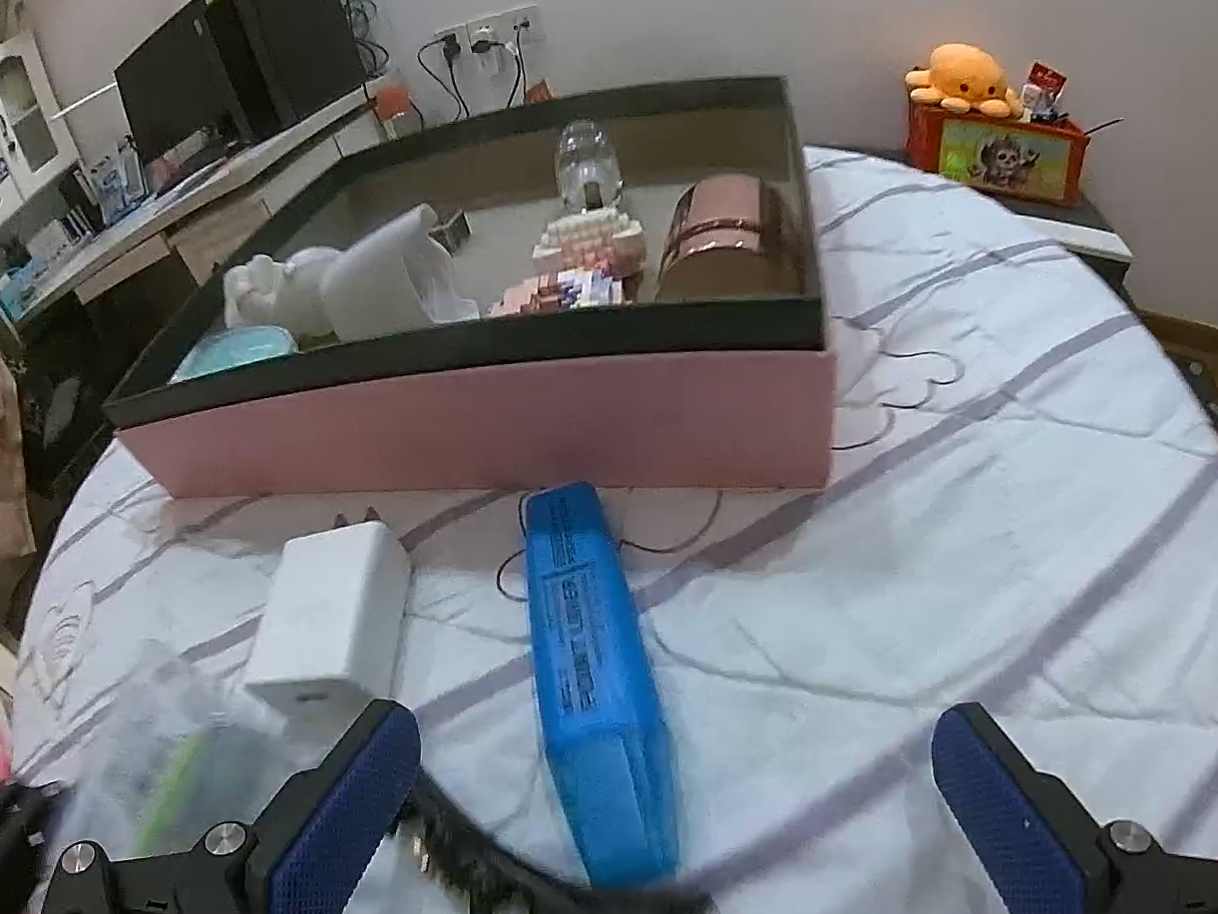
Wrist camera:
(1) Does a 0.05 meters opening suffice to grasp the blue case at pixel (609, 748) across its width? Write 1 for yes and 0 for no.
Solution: 1
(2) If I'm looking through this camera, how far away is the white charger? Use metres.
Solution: 0.133
